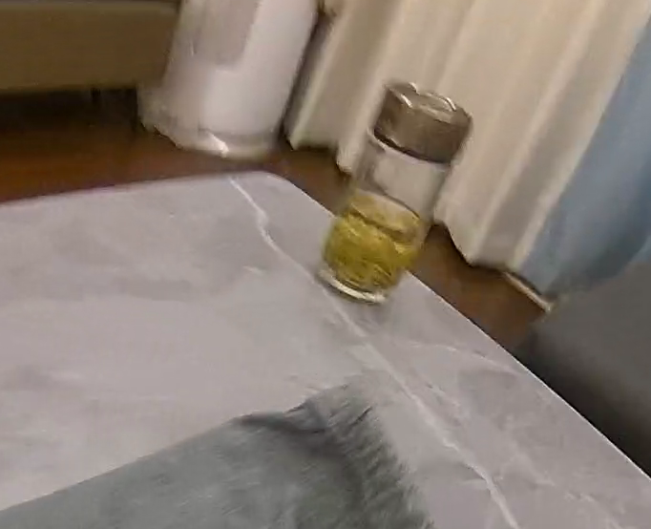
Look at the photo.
### The spot at pixel <598, 250> is it farther from camera than the spot at pixel <223, 416>?
yes

### The spot at pixel <198, 213> is it farther from camera than the spot at pixel <132, 42>?
no

### Looking at this photo, what's the depth of the spot at pixel <64, 257>?
about 46.3 centimetres

### Depth of the spot at pixel <232, 280> from the viewer?
about 51.2 centimetres

### I'd like the distance from the camera to the spot at pixel <369, 255>.
about 50.7 centimetres

